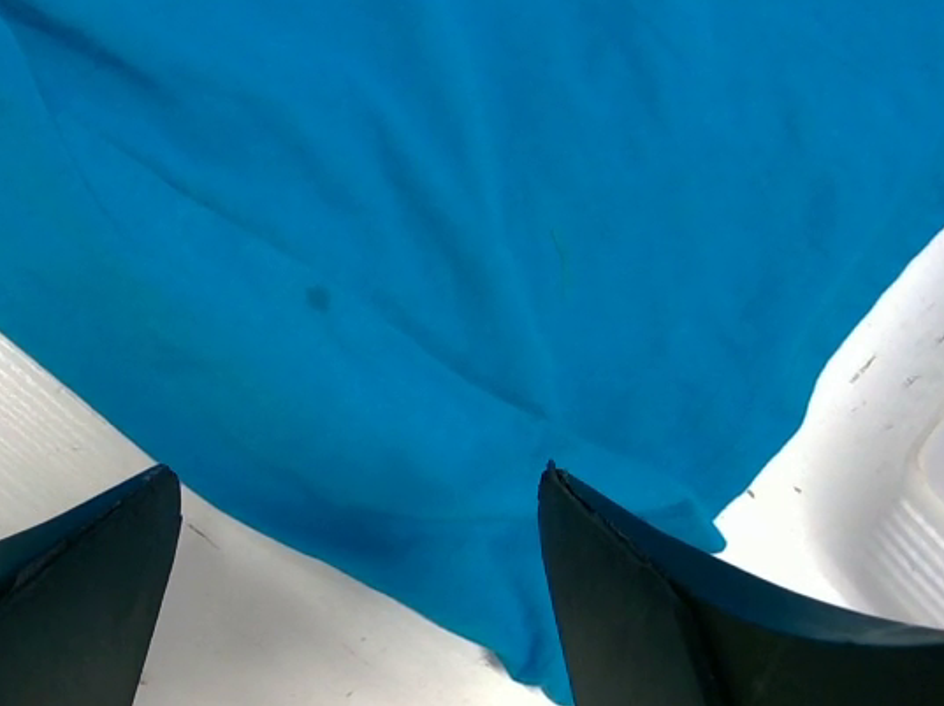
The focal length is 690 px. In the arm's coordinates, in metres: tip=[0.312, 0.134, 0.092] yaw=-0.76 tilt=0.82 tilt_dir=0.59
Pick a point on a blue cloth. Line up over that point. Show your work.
Blue cloth: pixel (377, 246)
Where the gripper would land: (316, 439)
Gap right in the image ≈ 0.019 m
Gap up in the image ≈ 0.061 m
Image right, in the arm's axes = (cos(yaw), sin(yaw)) = (cos(-0.76), sin(-0.76)) = (0.725, -0.689)
Image up, in the arm's axes = (-sin(yaw), cos(yaw)) = (0.689, 0.725)
Move = gap right × image right + gap up × image up = 0.019 × (0.725, -0.689) + 0.061 × (0.689, 0.725) = (0.056, 0.031) m
Target = tip + move = (0.312, 0.134) + (0.056, 0.031) = (0.368, 0.165) m
Length of the move = √(0.056² + 0.031²) = 0.064 m
Lined up before the move (within 0.02 m)? 0.064 ≥ 0.02, so no
